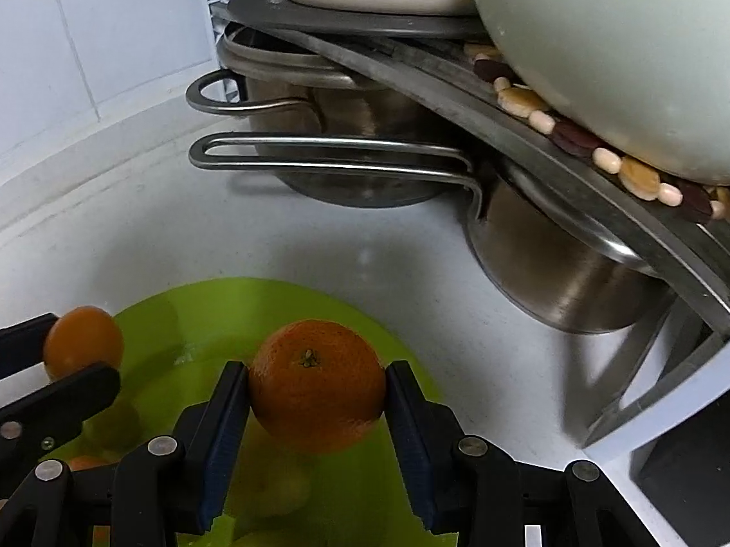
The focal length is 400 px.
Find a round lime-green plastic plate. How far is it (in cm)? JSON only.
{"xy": [183, 333], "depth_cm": 20.6}
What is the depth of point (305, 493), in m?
0.129
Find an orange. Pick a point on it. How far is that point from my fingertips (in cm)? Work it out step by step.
Where the fingertips would meet: pixel (320, 373), depth ≈ 12.9 cm
Orange: pixel (316, 377), depth ≈ 10.3 cm
Forward = object depth − fingertip depth = 10.3 − 12.9 = -2.6 cm
Right of the fingertips ≈ -0.1 cm
Down from the fingertips ≈ -0.6 cm
Total distance = √(forward² + right² + down²) = √((-2.6)² + (-0.1)² + (-0.6)²) = 2.7 cm
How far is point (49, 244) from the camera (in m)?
0.281
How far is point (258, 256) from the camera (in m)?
0.257
